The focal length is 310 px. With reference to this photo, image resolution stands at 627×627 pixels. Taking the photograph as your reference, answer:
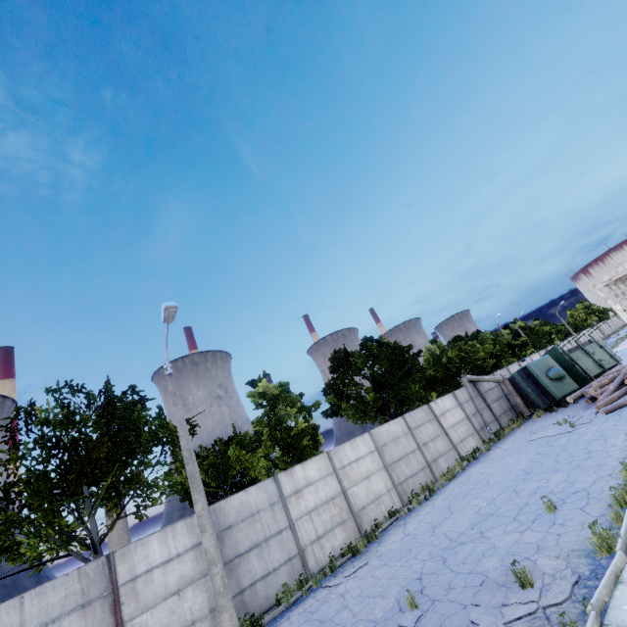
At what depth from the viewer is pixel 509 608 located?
5703mm

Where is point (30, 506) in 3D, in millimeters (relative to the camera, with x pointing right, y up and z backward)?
(-11213, -7676, -12438)

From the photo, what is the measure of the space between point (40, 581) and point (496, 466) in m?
86.2

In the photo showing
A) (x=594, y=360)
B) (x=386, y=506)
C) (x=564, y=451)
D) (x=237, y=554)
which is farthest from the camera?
(x=594, y=360)

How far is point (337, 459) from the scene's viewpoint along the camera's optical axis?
48.7ft

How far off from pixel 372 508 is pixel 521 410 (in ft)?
49.2

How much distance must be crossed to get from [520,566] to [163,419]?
1358 cm

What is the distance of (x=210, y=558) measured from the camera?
372 inches

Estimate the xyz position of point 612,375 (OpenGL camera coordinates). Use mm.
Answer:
(17095, -3553, -17906)

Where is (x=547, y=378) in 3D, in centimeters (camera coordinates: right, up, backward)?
(1584, -442, -2125)

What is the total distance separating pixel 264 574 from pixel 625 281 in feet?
233

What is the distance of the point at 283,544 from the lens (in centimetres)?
1186

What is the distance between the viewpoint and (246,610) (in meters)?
10.3

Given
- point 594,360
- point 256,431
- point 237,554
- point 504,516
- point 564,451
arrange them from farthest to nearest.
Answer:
point 594,360 → point 256,431 → point 564,451 → point 237,554 → point 504,516

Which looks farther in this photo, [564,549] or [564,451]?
[564,451]

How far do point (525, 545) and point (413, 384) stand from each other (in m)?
16.5

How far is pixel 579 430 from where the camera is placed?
1422 cm

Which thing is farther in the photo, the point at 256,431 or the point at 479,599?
the point at 256,431

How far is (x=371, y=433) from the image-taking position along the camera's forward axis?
54.4 ft

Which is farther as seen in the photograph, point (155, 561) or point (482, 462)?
point (482, 462)

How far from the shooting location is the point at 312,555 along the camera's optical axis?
1210 cm

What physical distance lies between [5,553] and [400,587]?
44.5 feet

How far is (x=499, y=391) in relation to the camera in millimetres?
24562
